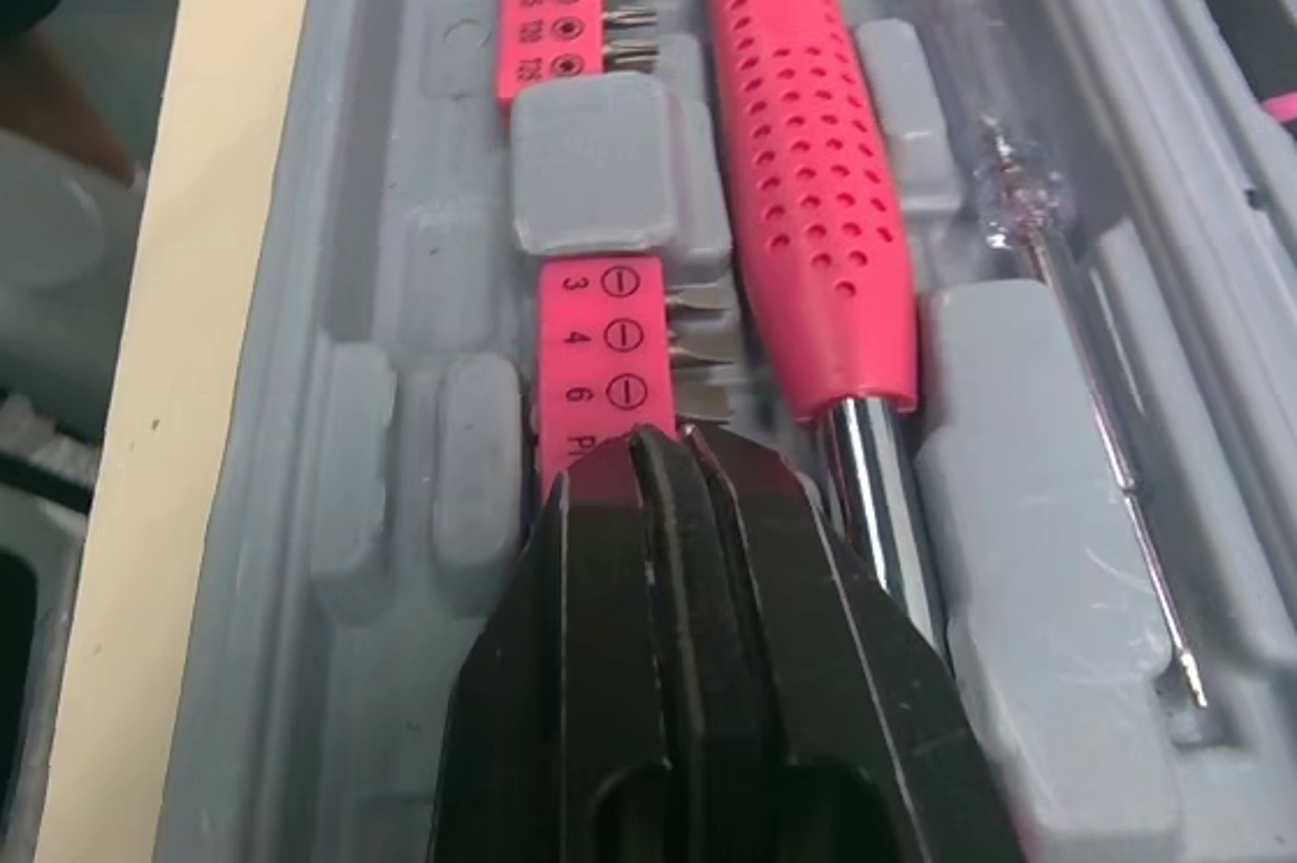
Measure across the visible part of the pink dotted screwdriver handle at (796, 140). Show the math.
Real span ≈ 2.1 cm
Opposite edges: (728, 154), (876, 125)
Span in pixels = √((876 - 728)² + (154 - 125)²) = 151 px
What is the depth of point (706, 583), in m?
0.065
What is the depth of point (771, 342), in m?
0.118
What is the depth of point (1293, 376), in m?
0.107
